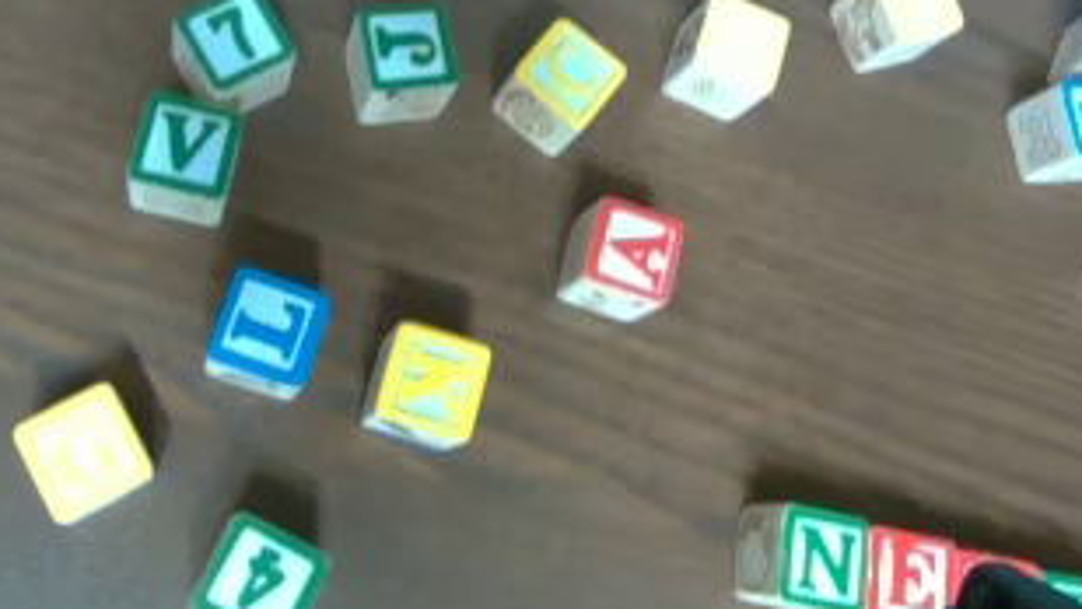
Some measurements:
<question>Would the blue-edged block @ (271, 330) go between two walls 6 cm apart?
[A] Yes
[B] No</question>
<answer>A</answer>
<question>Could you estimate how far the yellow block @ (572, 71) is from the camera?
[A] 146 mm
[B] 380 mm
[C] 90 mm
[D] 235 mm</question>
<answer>B</answer>
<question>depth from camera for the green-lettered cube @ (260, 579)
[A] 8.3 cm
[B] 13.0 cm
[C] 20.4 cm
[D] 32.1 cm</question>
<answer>D</answer>
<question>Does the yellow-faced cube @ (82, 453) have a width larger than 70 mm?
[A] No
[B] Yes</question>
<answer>A</answer>
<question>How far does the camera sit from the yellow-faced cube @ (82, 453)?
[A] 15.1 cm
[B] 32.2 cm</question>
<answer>B</answer>
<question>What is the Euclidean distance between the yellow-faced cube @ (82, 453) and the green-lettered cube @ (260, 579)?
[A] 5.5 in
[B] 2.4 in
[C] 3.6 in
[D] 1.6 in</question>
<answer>B</answer>
